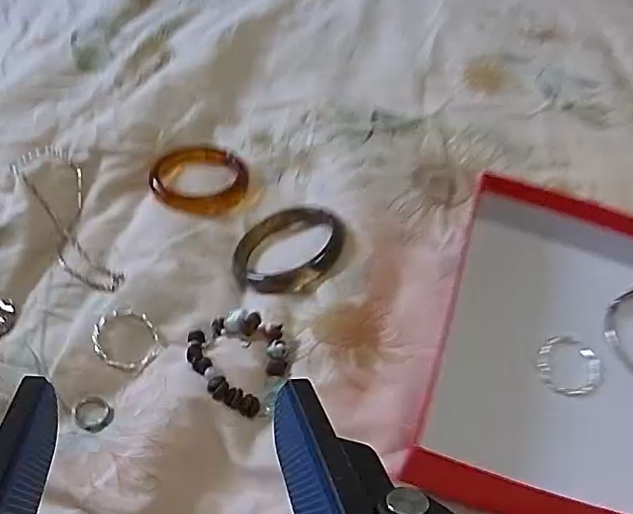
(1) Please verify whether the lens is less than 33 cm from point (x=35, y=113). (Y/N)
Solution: N
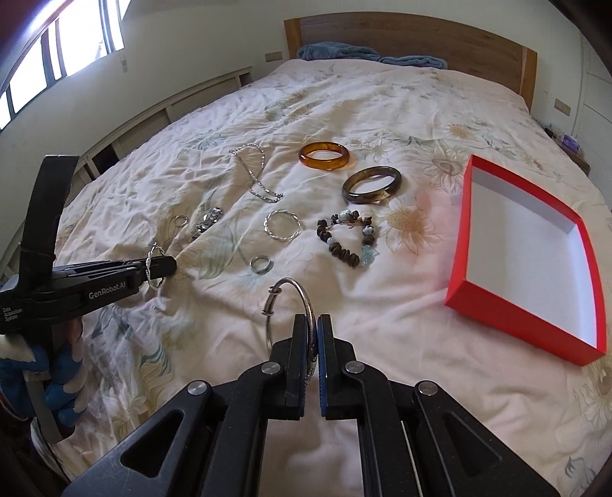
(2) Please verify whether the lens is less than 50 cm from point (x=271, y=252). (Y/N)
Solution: Y
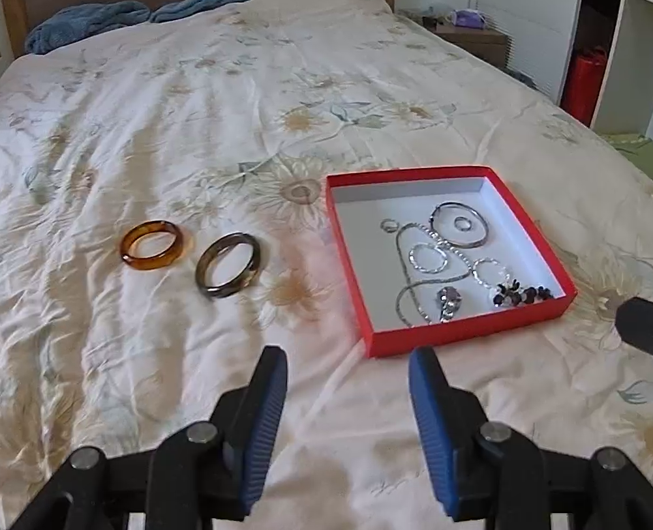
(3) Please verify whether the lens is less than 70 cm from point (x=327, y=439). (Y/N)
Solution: Y
